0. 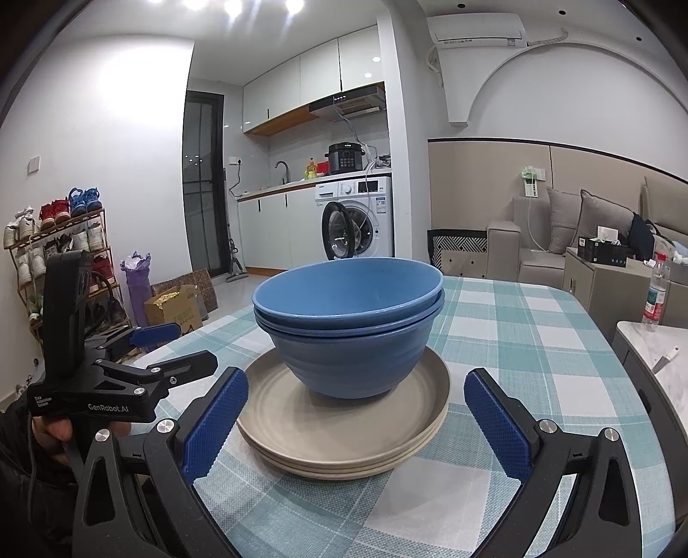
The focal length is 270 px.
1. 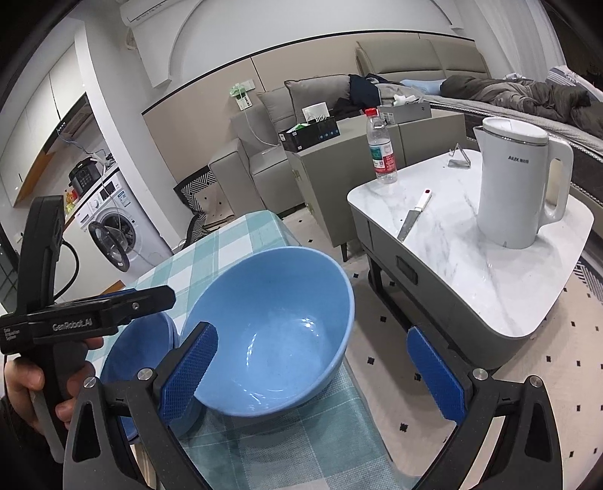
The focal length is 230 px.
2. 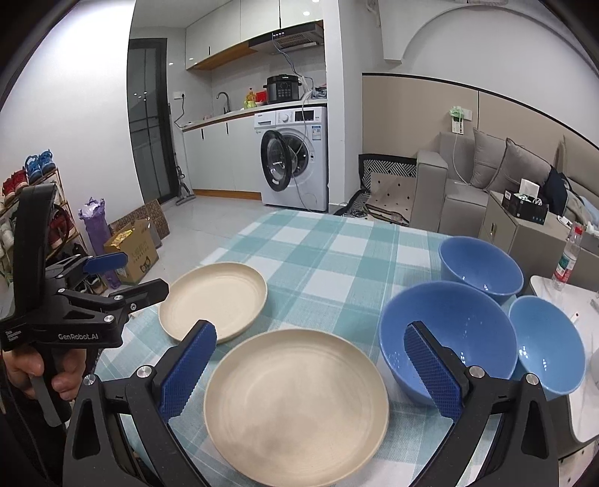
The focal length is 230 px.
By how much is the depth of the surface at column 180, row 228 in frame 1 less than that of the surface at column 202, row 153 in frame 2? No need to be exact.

0.6m

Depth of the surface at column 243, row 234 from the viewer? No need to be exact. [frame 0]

~2.7m

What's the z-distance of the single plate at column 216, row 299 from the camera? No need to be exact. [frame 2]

~0.4m

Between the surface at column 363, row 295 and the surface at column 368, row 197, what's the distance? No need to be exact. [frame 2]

~1.9m

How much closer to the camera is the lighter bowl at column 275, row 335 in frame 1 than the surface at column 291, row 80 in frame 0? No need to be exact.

1.7m

